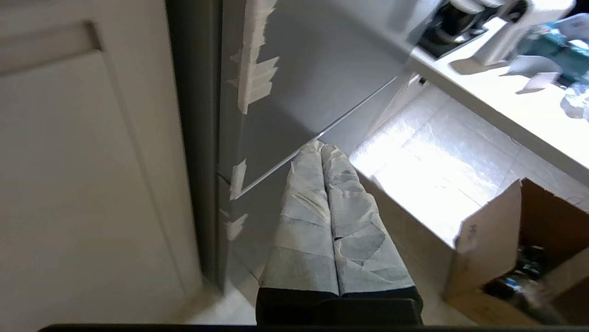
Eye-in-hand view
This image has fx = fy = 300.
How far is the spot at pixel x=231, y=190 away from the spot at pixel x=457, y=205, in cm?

About 150.3 cm, straight-line.

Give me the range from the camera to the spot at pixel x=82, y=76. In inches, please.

Maybe 10.8 in.

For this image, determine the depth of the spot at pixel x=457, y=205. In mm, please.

Somewhere near 1629 mm.

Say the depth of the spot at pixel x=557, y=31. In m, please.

0.894 m from the camera.

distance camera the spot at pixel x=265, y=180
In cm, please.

59.0 cm or so.

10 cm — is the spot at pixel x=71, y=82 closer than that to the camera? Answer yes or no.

no

